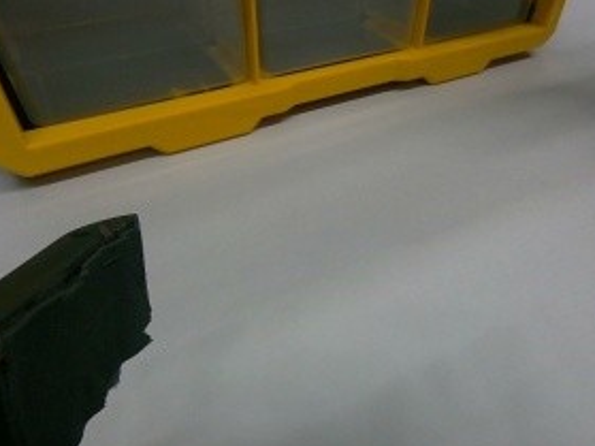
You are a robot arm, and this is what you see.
- Camera distance of the spot at pixel x=593, y=374, in centimeters?
- ~15.7 centimeters.
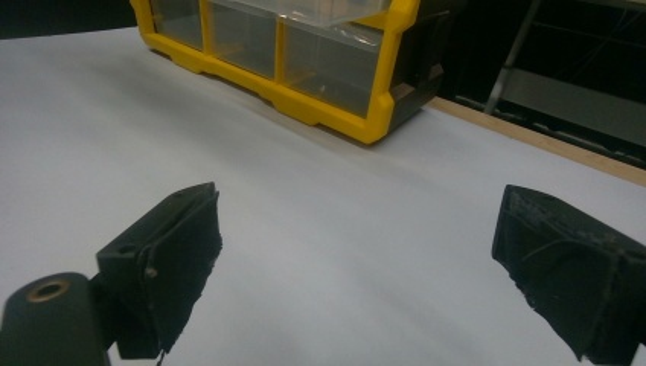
- Camera distance of the spot at pixel x=454, y=83, in centimeters?
- ~168.8 centimeters.
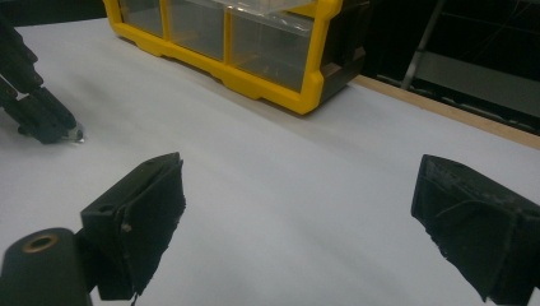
- Camera distance of the spot at pixel x=510, y=72, in centimeters?
- ~132.3 centimeters.
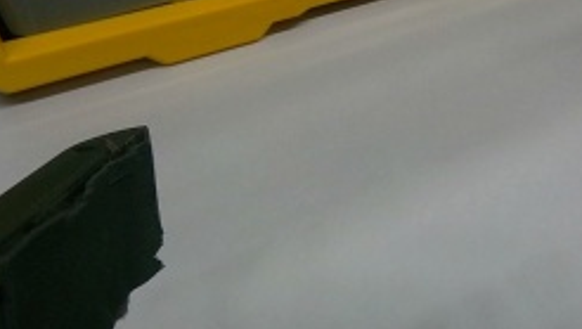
- Camera distance of the spot at pixel x=443, y=233, in centimeters?
- ~17.8 centimeters.
